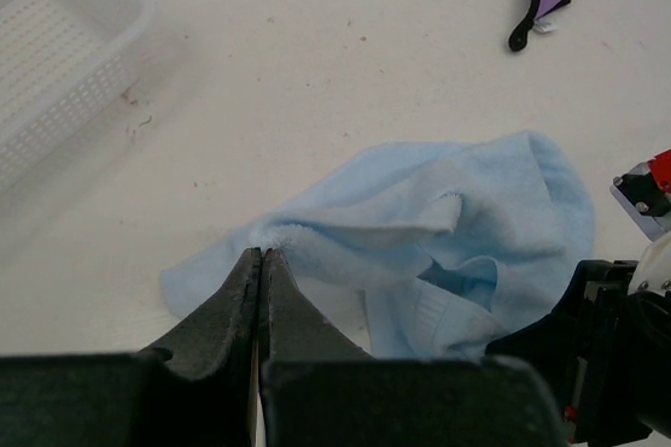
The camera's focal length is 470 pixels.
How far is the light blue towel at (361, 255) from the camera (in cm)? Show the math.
True size: about 37.7 cm
Opposite edges: (163, 272), (593, 237)
Size in the image = sqrt((593 - 163)^2 + (272 - 237)^2) = 431 px
Distance from the camera = focal length * true size / size in the image = 470 * 37.7 / 431 = 41.1 cm
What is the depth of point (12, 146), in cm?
39.3
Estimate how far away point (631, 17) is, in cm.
54.1
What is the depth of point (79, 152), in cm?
47.2
